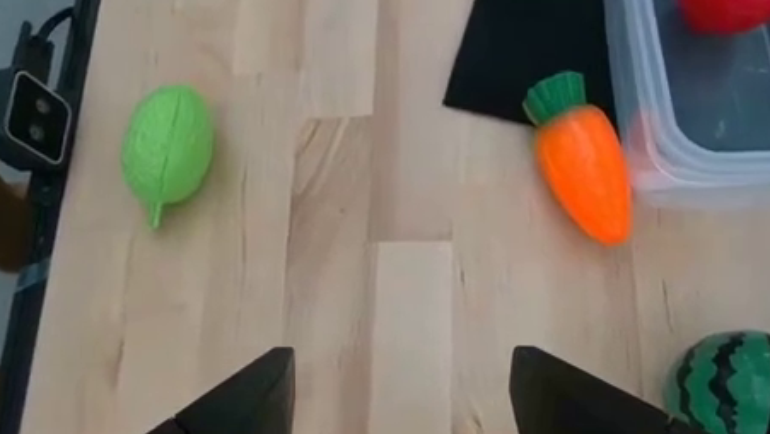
### Could you work out how far sideways the hand has to go to line up with the watermelon ball at pixel x=752, y=390?
13.7 cm right

### If the hand keeps moving straight where it points, how far until the fingertips are level with the watermelon ball at pixel x=752, y=390?
8.2 cm

### Forward distance along the gripper's pointing direction, fingertips to the toy carrot?
17.3 cm

### Relative to the TCP, is the toy carrot off to the right?
Yes

